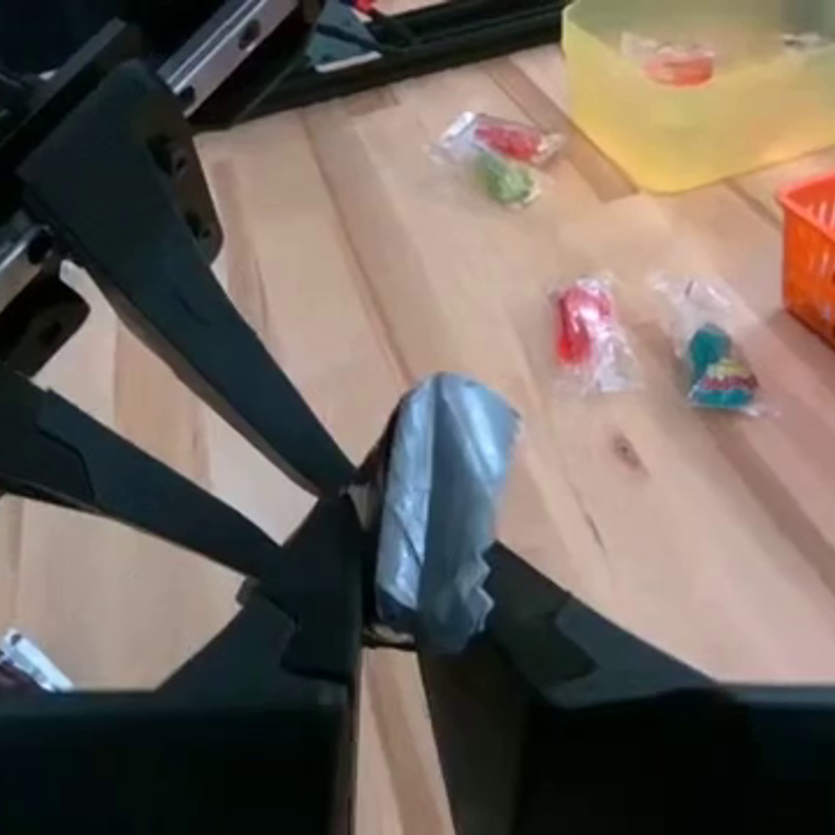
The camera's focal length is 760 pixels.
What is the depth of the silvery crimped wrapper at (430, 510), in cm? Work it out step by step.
Actual size: about 1.2 cm
Endpoints: (379, 503), (494, 520)
Size in the image = sqrt((494 - 379)^2 + (520 - 503)^2) = 116 px
Depth = focal length * actual size / size in the image = 760 * 1.2 / 116 = 7.9 cm
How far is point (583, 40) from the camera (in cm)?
43.0
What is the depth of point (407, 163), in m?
0.484
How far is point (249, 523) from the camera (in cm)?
11.8
